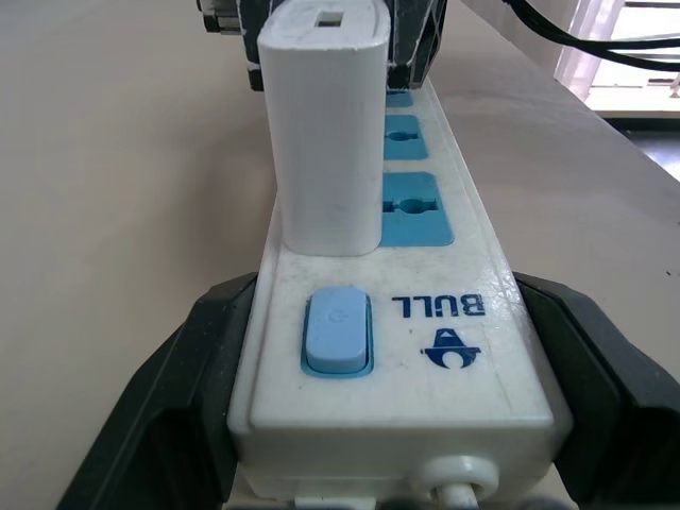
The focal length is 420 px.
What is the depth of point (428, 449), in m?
0.068
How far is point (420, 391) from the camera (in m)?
0.069
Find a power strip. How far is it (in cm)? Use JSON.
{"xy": [425, 351], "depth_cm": 7.5}
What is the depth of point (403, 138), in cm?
14.5
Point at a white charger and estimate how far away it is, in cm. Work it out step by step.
Pixel: (322, 128)
Edges: (270, 128), (384, 128)
Size in pixels = 384 − 270 = 114 px
Physical size ≈ 2.1 cm
Depth = focal length × physical size / size in pixels = 420 × 2.1 / 114 = 7.7 cm
